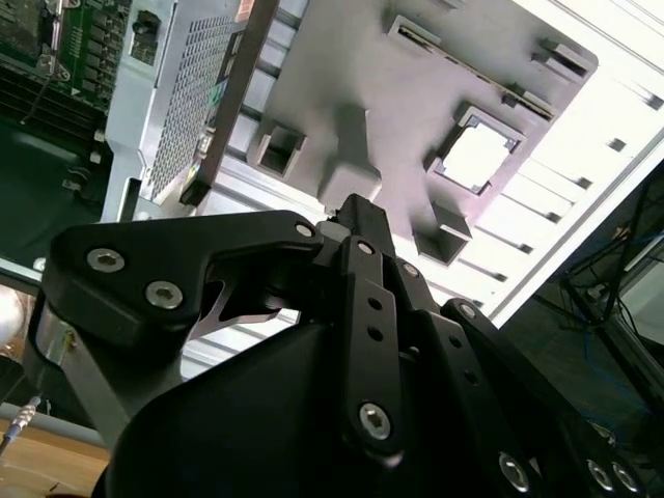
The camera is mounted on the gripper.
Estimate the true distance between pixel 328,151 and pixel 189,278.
11.6 in
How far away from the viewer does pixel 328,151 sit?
14.2 in
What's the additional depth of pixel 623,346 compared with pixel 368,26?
28.5 in
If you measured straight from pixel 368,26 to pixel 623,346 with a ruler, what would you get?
43.2 in
